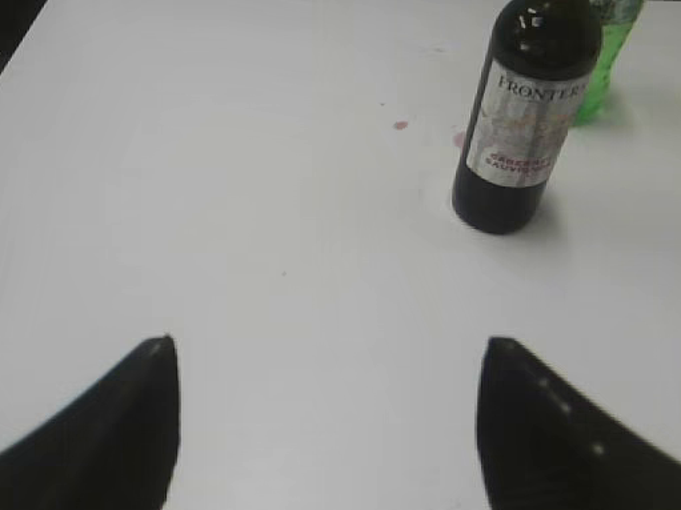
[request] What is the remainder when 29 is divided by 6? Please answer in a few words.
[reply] The remainder is 5.
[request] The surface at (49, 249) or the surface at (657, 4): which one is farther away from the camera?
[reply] The surface at (657, 4)
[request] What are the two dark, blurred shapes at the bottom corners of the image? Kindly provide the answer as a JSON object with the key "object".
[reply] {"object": "gripper fingers"}
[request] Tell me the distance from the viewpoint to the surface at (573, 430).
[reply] About 3.5 in
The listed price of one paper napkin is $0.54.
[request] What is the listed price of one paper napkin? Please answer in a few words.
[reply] $0.54 per napkin
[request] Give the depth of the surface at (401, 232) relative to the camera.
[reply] About 18.0 in
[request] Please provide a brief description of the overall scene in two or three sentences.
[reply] A dark wine bottle with a pale label stands on a white surface towards the upper right, with a green, translucent object partly visible behind it. A few small reddish spots mark the surface near the bottle. Two dark, blurred gripper fingers extend into view from the bottom of the image, and most of the surface between them is empty.
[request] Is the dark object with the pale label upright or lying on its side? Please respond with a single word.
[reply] Upright
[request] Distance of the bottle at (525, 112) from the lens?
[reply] About 14.6 in
